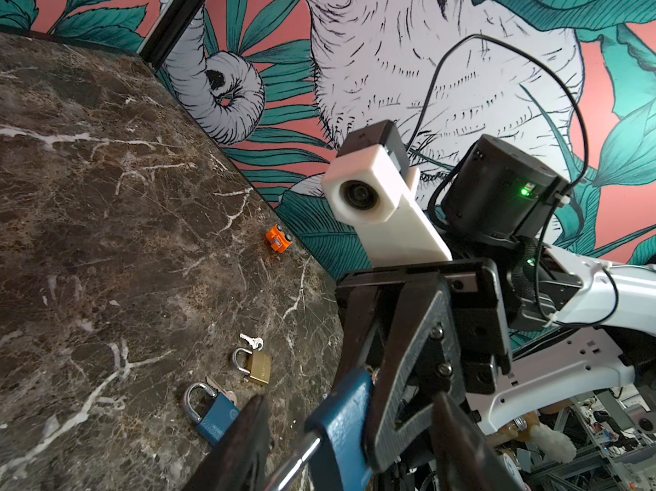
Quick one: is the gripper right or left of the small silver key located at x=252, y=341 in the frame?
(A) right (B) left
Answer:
(A) right
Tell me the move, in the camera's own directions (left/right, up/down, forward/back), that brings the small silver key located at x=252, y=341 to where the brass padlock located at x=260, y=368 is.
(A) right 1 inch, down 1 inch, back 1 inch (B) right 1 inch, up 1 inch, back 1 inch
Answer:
(A) right 1 inch, down 1 inch, back 1 inch
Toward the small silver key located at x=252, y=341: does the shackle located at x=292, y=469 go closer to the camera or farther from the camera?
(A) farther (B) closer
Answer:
(A) farther
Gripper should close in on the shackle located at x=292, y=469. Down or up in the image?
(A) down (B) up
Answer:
(A) down
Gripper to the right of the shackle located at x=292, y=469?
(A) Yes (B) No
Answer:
(A) Yes
